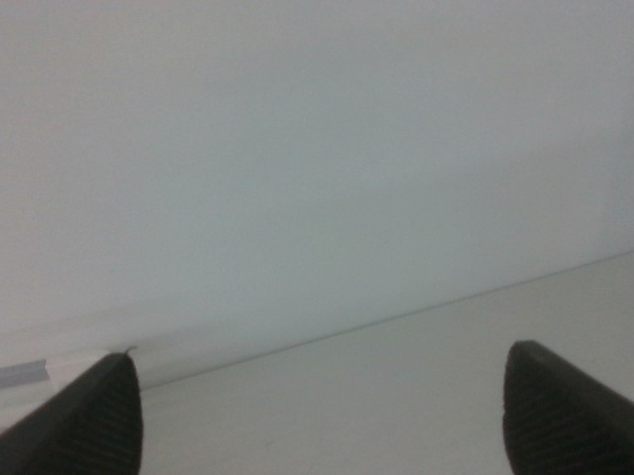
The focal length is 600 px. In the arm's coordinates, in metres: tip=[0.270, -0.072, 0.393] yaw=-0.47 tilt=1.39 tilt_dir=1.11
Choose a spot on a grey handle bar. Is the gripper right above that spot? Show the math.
Grey handle bar: at (3, 380)
Where the gripper would land: below the picture
Error right in the picture ~ -0.264 m
Error up in the picture ~ 0.268 m
Picture right, in the arm's axes = (cos(yaw), sin(yaw)) = (cos(-0.47), sin(-0.47)) = (0.892, -0.453)
Picture up, in the arm's axes = (-sin(yaw), cos(yaw)) = (0.453, 0.892)
Move = error right * picture right + error up * picture up = -0.264 * (0.892, -0.453) + 0.268 * (0.453, 0.892) = (-0.114, 0.359) m
New position = tip + move = (0.270, -0.072) + (-0.114, 0.359) = (0.156, 0.287) m
Distance to move = sqrt((-0.114)**2 + 0.359**2) = 0.377 m
Lined up (within 0.02 m)? 0.377 >= 0.02, so no
